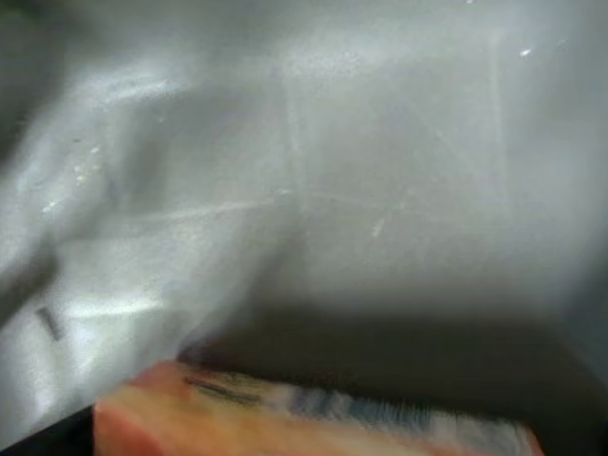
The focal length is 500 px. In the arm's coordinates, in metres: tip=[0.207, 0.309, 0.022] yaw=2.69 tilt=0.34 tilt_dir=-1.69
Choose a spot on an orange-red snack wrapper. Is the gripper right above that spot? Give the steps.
Orange-red snack wrapper: pixel (234, 452)
Spot straight below the gripper: (358, 431)
Error right in the image ≈ -0.016 m
Error up in the image ≈ 0.008 m (measured in the arm's xy plane; from this camera angle, the point appears below the landing spot)
Image right, in the arm's axes = (cos(yaw), sin(yaw)) = (cos(2.69), sin(2.69)) = (-0.900, 0.436)
Image up, in the arm's axes = (-sin(yaw), cos(yaw)) = (-0.436, -0.900)
Move = error right * image right + error up * image up = -0.016 * (-0.900, 0.436) + 0.008 * (-0.436, -0.900) = (0.011, -0.014) m
Goal = tip + move = (0.207, 0.309) + (0.011, -0.014) = (0.218, 0.295) m
Length of the move = sqrt(0.011^2 + (-0.014)^2) = 0.018 m
Lined up (within 0.02 m)? 0.018 < 0.02, so yes
